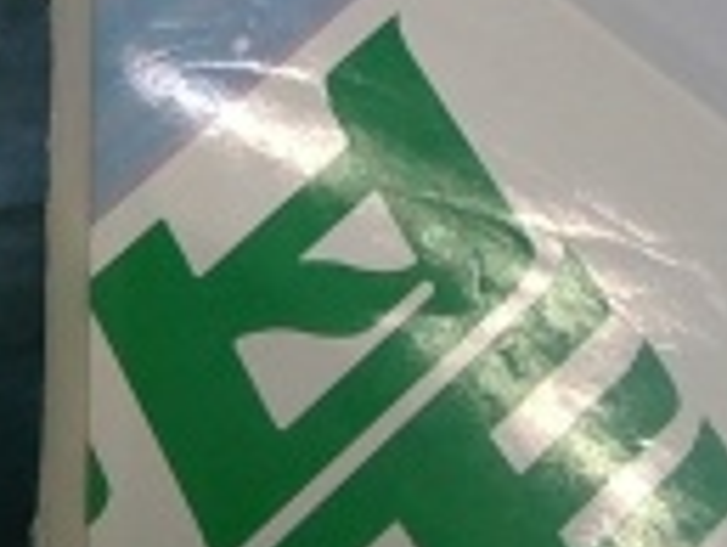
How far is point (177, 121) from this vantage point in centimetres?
11.8

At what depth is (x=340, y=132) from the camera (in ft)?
0.374

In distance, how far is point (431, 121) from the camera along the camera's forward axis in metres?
0.112

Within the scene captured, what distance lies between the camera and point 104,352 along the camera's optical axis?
0.097 m

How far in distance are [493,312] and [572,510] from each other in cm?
1.8

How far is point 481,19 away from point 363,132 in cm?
1.6

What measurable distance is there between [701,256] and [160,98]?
53 millimetres

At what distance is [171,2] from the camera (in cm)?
12.3

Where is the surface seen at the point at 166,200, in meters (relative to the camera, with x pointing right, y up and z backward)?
(-0.018, 0.007, -0.114)

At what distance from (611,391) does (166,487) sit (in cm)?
3.6

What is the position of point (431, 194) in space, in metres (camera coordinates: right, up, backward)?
(0.006, 0.007, -0.110)

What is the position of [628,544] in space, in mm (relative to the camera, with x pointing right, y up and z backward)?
(20, -20, -95)

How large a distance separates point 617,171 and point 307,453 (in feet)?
0.118

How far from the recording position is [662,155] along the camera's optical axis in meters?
0.106

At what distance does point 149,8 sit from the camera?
0.125 m

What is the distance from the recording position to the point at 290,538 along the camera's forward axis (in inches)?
3.97

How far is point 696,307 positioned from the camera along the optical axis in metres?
0.101

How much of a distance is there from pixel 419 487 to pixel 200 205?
3.3 centimetres
